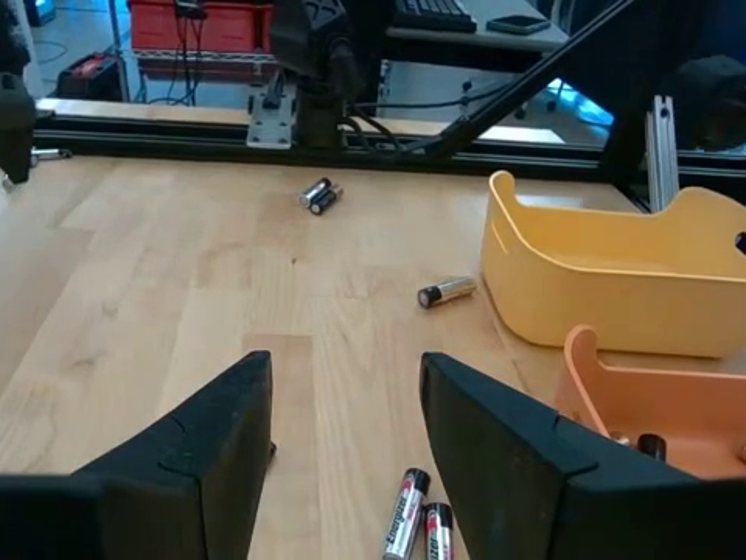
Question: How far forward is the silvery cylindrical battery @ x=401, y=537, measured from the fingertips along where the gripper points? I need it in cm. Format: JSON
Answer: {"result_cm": 9}

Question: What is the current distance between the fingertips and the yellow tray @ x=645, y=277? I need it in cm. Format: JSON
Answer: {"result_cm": 28}

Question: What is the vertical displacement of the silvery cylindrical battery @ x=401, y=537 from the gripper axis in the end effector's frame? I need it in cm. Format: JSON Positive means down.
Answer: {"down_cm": 14}

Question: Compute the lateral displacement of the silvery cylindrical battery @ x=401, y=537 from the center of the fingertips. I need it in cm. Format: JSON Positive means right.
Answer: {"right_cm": 3}

